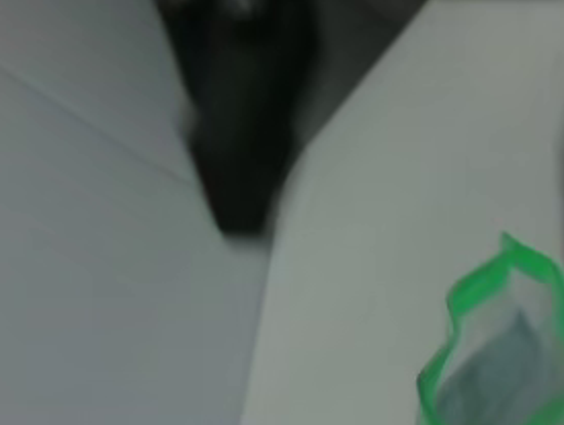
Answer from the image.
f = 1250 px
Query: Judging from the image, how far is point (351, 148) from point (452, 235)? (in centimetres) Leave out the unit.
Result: 23.3
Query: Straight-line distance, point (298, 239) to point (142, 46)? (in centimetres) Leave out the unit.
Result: 19.2
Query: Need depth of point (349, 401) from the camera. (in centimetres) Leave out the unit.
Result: 59.0
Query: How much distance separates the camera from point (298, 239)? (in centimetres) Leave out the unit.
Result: 80.7
